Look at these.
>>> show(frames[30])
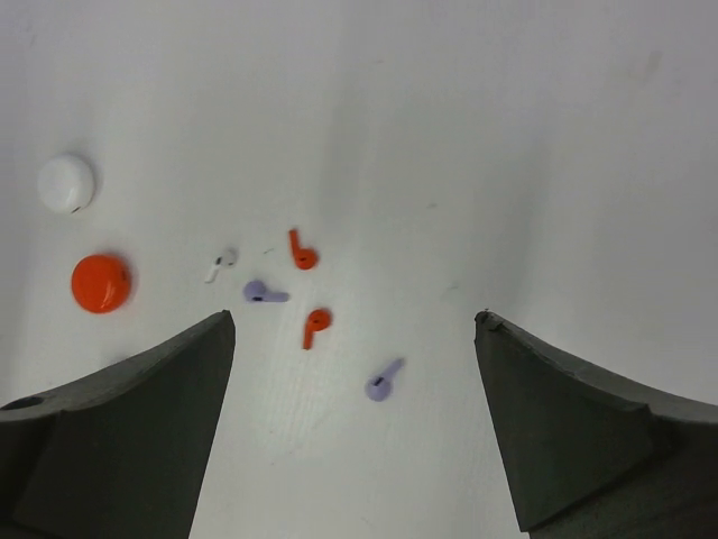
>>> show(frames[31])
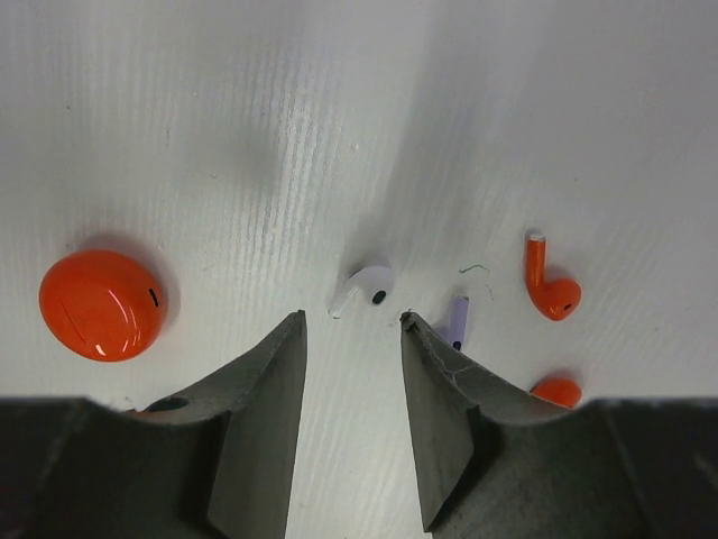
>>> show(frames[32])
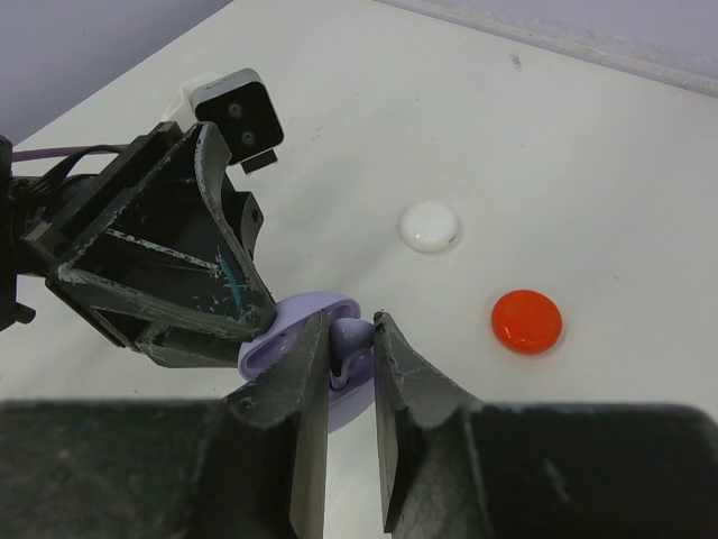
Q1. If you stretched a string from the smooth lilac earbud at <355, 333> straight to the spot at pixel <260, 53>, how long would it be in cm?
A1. Roughly 55.9 cm

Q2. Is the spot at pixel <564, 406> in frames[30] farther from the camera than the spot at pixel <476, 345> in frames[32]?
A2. Nope

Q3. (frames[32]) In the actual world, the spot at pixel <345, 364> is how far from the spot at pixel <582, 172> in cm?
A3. Roughly 35.2 cm

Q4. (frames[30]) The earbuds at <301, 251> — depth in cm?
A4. Roughly 31.6 cm

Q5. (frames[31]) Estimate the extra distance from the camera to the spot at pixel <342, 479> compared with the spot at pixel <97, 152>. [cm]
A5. Roughly 5.4 cm

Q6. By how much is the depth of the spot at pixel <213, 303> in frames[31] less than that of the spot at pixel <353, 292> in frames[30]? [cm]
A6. 12.7 cm

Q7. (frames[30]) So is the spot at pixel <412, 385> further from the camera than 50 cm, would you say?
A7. Nope

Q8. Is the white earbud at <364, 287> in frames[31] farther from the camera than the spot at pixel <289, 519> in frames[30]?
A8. Nope

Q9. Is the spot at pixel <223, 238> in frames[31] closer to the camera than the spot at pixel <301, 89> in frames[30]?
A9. Yep

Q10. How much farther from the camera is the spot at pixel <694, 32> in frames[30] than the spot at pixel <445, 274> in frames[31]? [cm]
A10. 8.9 cm

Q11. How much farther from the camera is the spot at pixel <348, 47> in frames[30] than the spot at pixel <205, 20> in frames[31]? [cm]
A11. 16.9 cm

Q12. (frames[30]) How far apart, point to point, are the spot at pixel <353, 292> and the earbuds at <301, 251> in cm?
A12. Roughly 4.7 cm

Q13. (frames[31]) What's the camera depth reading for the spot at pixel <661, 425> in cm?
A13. Roughly 3.3 cm

